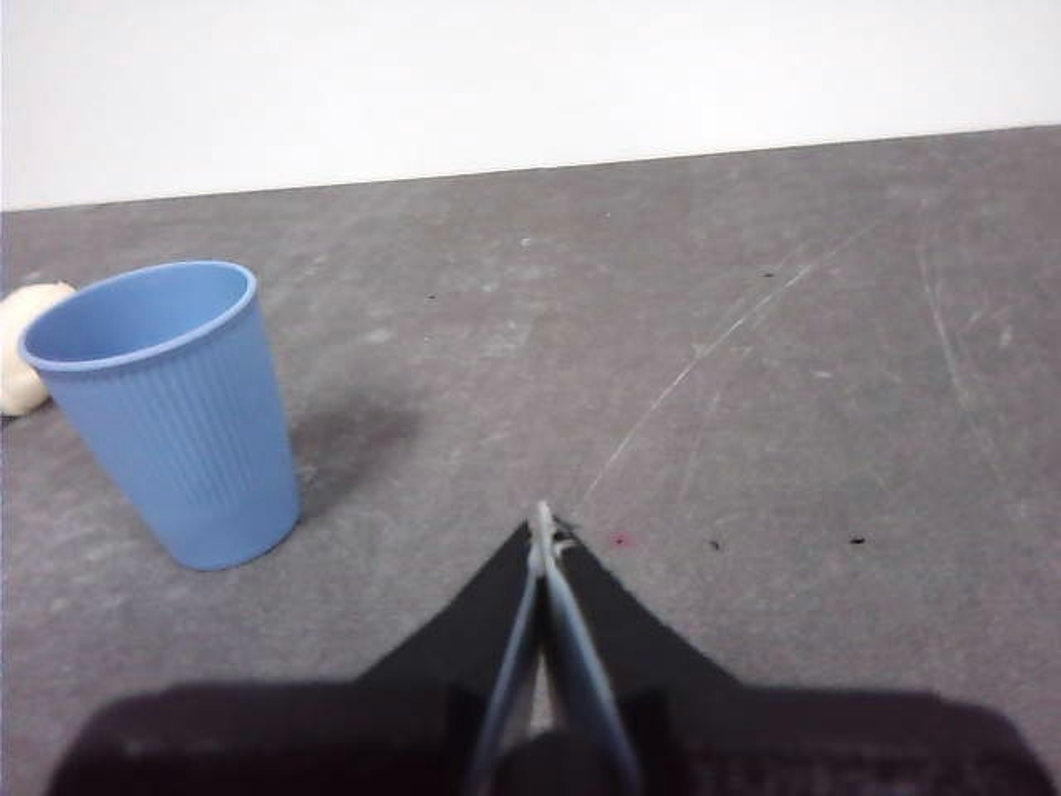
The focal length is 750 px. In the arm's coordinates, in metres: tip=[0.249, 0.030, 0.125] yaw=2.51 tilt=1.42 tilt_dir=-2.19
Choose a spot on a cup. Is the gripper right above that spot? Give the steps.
Cup: pixel (153, 360)
Going straight down, the gripper lands: below the image
Offset right in the image ≈ -0.128 m
Offset up in the image ≈ 0.116 m
Image right, in the arm's axes = (cos(yaw), sin(yaw)) = (cos(2.51), sin(2.51)) = (-0.807, 0.590)
Image up, in the arm's axes = (-sin(yaw), cos(yaw)) = (-0.590, -0.807)
Move = offset right × image right + offset up × image up = -0.128 × (-0.807, 0.590) + 0.116 × (-0.590, -0.807) = (0.035, -0.169) m
Target = tip + move = (0.249, 0.030) + (0.035, -0.169) = (0.284, -0.139) m
Length of the move = √(0.035² + (-0.169)²) = 0.173 m
Lined up (within 0.02 m)? 0.173 ≥ 0.02, so no
